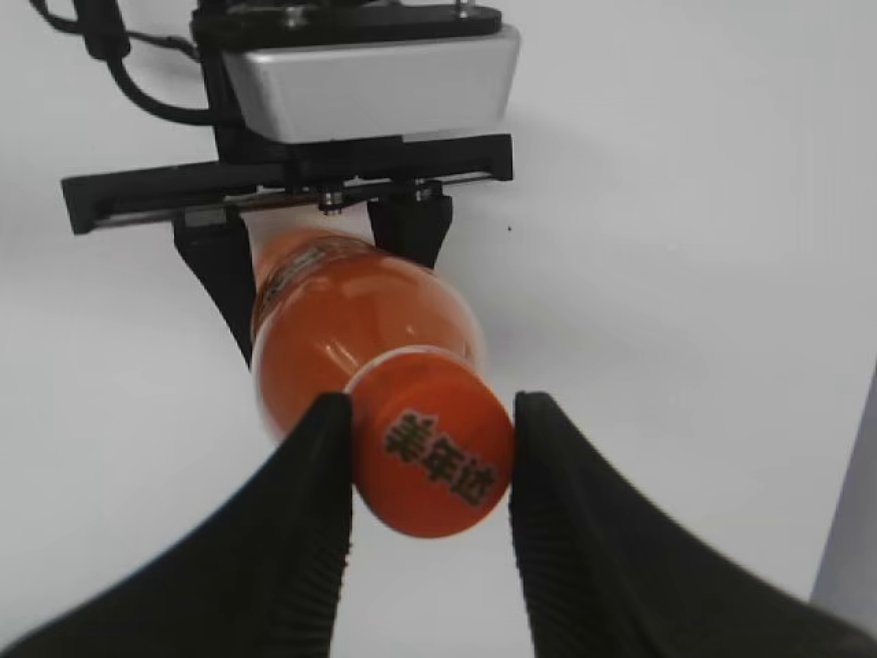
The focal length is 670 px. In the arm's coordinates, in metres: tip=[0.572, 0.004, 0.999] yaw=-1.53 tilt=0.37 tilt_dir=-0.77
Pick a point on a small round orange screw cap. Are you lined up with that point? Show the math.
Small round orange screw cap: at (435, 459)
Spot straight below the gripper: (435, 444)
Offset right in the picture ≈ -0.002 m
Offset up in the picture ≈ 0.000 m
Picture right, in the arm's axes = (cos(yaw), sin(yaw)) = (cos(-1.53), sin(-1.53)) = (0.041, -0.999)
Picture up, in the arm's axes = (-sin(yaw), cos(yaw)) = (0.999, 0.041)
Move = offset right * picture right + offset up * picture up = -0.002 * (0.041, -0.999) + 0.000 * (0.999, 0.041) = (0.000, 0.002) m
New position = tip + move = (0.572, 0.004) + (0.000, 0.002) = (0.572, 0.006) m
Length of the move = sqrt(0.000^2 + 0.002^2) = 0.002 m
Lined up (within 0.02 m)? 0.002 < 0.02, so yes
